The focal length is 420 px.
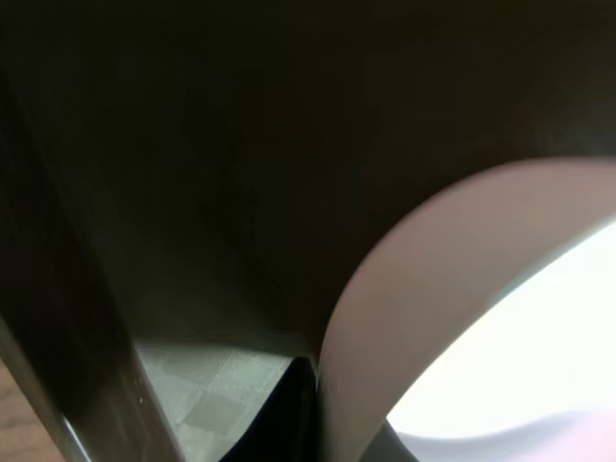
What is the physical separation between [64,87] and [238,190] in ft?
0.112

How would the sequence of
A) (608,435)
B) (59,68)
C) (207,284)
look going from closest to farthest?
(59,68) < (207,284) < (608,435)

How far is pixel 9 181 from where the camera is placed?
0.076 meters

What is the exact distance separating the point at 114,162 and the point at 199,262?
0.084 ft

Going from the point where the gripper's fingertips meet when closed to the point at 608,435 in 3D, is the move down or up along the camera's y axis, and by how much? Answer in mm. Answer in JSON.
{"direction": "down", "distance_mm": 27}

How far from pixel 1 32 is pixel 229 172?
0.042 meters

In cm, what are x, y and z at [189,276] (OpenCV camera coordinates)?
(-2.5, 1.0, 8.9)

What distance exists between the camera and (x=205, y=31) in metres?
0.073

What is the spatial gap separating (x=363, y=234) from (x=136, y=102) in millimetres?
53

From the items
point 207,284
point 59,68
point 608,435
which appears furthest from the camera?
point 608,435

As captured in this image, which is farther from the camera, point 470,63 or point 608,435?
point 608,435

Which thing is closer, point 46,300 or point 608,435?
point 46,300

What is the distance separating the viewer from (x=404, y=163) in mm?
89

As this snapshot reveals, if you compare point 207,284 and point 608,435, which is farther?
point 608,435

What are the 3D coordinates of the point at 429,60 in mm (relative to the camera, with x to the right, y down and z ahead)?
(24, -34, 81)

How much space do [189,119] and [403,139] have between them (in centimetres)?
4.3

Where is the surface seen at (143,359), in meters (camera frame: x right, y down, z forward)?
(-0.037, 0.029, 0.096)

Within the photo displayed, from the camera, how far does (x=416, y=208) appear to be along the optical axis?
94mm

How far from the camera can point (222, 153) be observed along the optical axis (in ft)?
0.265

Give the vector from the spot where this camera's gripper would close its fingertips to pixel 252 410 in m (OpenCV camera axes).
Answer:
(-0.016, 0.011, 0.010)

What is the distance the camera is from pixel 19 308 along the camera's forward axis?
8.6 cm

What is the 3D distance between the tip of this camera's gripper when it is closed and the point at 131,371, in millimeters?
43

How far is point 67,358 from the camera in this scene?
3.63 inches

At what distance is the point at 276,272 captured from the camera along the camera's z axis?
3.67 inches

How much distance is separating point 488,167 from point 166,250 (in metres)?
0.073

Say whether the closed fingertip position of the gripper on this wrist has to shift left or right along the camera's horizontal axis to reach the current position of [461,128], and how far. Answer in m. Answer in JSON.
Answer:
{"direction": "right", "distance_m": 0.031}

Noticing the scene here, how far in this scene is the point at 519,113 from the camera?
90mm
